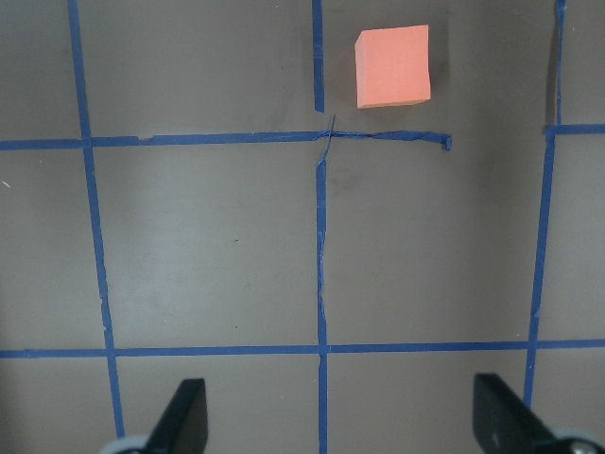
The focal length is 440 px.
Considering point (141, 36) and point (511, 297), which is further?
point (511, 297)

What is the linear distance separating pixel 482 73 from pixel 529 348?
31.0 cm

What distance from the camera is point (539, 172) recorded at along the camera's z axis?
46.1cm

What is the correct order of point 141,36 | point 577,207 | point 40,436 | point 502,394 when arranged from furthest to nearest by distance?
point 40,436 → point 577,207 → point 141,36 → point 502,394

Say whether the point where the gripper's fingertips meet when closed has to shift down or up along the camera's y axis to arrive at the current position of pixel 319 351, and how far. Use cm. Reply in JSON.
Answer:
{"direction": "down", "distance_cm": 8.4}

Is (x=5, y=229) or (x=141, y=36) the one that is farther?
(x=5, y=229)

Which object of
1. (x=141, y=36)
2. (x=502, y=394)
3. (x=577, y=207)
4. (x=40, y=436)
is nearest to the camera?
(x=502, y=394)

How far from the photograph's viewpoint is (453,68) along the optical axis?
44.2 centimetres

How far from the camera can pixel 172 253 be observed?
0.484 m

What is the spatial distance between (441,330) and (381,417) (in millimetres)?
129

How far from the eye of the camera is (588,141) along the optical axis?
45.4 centimetres

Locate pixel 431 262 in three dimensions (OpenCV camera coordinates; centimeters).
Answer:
(14.1, 3.7, 48.3)

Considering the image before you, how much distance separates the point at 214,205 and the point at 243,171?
49mm

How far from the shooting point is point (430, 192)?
0.467 metres

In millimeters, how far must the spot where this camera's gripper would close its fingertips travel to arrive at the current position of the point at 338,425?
406

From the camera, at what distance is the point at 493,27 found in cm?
43.4

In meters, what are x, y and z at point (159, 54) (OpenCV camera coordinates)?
(-0.146, -0.176, 0.442)

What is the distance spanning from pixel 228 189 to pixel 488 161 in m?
0.276

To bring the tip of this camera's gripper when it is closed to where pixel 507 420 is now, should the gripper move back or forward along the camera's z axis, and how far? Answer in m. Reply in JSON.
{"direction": "back", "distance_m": 0.039}

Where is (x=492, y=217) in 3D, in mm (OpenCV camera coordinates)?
(203, -12, 472)

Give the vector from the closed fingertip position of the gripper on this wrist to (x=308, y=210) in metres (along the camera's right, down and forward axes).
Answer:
(-0.007, -0.077, 0.312)

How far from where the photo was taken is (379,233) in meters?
0.477

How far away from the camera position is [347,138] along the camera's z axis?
1.501ft

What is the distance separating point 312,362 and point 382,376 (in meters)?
0.083

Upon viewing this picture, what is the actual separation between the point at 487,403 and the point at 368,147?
354 mm

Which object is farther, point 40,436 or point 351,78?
point 40,436

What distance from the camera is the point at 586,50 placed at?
1.429ft
